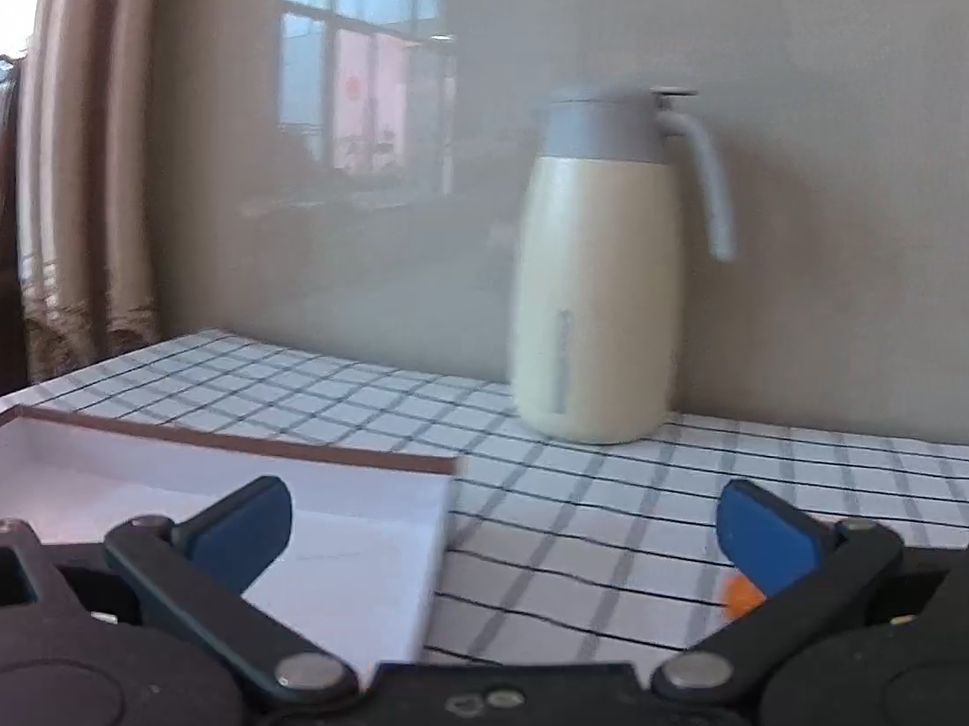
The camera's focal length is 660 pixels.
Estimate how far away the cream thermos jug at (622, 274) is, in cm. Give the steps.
Real size ≈ 27.2 cm
Edges: (605, 442), (643, 88)
Size in the image = sqrt((643 - 605)^2 + (442 - 88)^2) = 356 px
Depth = focal length * real size / size in the image = 660 * 27.2 / 356 = 50.4 cm
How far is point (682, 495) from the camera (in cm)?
43.4
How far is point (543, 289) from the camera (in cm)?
50.1
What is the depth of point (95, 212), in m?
0.71
